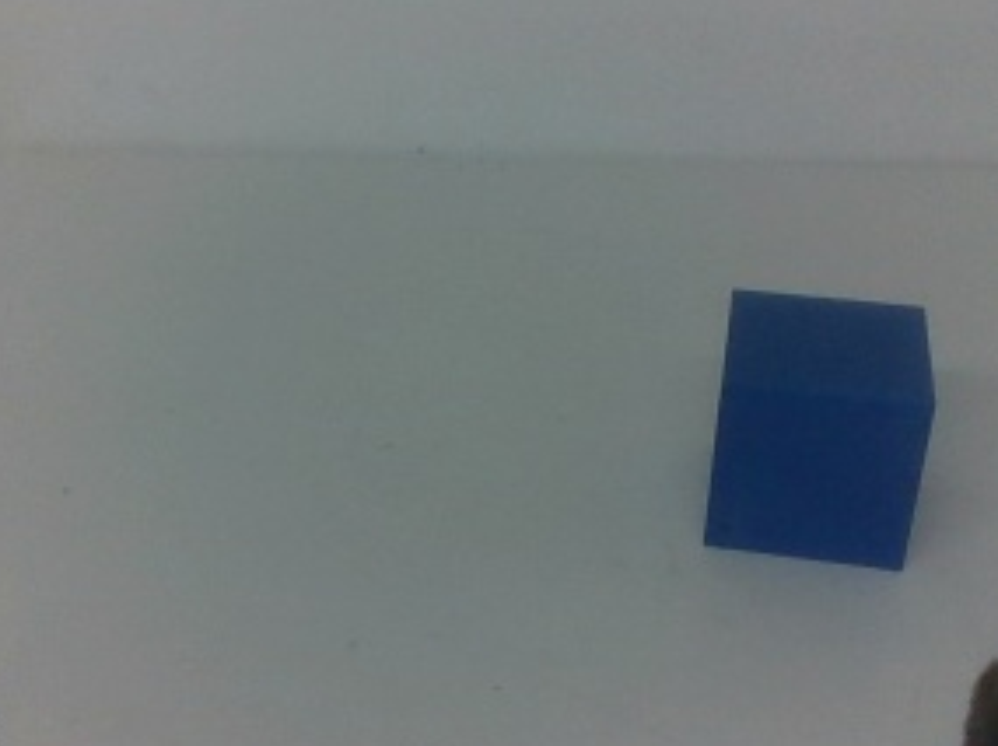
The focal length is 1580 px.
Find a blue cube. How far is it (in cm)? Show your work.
Location: (828, 362)
Endpoints: (809, 556), (838, 299)
Span in the image = √((838 - 809)² + (556 - 299)²) = 259 px
Actual span ≈ 6.7 cm
Distance from the camera = focal length × actual span / span in the image = 1580 × 6.7 / 259 = 40.9 cm
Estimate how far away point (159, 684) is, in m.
0.369
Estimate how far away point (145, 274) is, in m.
0.542
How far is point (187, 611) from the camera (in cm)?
39.1
